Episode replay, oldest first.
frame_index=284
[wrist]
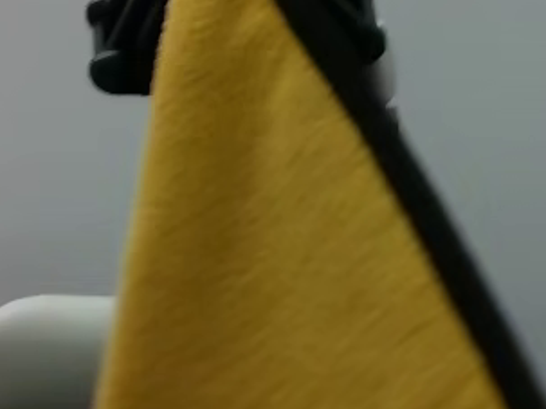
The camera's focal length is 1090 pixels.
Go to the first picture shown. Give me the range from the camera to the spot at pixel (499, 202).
About 72.3 cm.
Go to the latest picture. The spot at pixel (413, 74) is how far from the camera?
About 73.2 cm.
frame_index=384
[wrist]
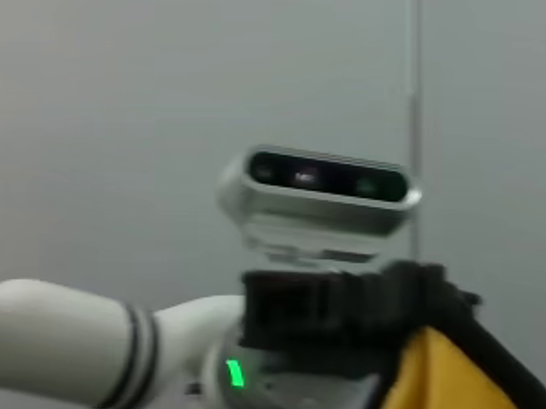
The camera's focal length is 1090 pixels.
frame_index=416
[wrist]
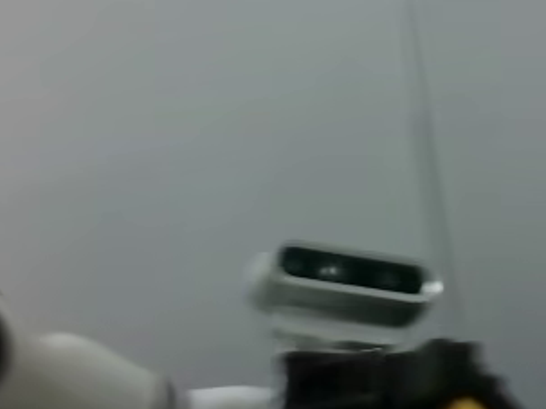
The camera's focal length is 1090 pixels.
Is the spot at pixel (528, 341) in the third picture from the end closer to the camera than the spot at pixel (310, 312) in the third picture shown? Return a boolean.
False
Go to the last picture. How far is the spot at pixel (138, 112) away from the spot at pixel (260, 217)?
About 11.3 cm.
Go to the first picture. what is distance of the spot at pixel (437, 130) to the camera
About 72.8 cm.
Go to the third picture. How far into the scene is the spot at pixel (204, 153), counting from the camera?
About 79.3 cm.
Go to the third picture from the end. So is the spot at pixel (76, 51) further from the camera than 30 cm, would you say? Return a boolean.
True
